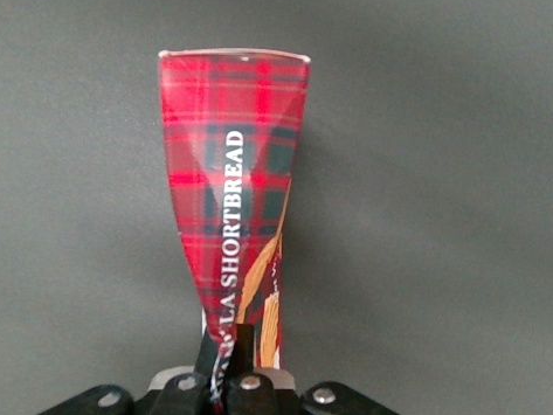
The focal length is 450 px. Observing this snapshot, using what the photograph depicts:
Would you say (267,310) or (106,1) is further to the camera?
(106,1)

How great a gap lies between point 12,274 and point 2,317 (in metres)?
0.02

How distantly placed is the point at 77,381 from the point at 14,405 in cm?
3.3

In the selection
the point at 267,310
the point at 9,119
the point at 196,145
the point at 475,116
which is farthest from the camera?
the point at 475,116

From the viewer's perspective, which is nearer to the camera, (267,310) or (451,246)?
(267,310)

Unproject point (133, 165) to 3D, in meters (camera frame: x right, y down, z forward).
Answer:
(-0.071, -0.021, 0.223)

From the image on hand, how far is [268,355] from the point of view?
0.19m

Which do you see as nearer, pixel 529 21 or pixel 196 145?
pixel 196 145

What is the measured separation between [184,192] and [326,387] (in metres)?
0.06

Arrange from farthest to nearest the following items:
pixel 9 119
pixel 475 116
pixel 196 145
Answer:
pixel 475 116
pixel 9 119
pixel 196 145

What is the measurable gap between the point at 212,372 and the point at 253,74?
0.269 ft

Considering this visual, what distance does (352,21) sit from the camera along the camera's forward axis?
0.23m

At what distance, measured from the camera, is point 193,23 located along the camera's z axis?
222mm

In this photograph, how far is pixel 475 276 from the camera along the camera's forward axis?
9.49 inches

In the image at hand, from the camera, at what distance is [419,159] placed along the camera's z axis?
0.24 metres

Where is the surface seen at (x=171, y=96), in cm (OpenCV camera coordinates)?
(-2.9, -3.0, 12.2)

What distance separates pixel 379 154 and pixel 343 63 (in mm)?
50

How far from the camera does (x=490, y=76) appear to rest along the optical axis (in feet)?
0.78

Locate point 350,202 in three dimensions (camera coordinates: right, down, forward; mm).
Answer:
(37, -2, 233)

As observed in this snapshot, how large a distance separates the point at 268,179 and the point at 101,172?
13.2cm

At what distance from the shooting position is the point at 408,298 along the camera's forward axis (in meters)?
0.24

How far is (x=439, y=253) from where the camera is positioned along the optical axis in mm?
239

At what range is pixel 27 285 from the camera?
0.727ft
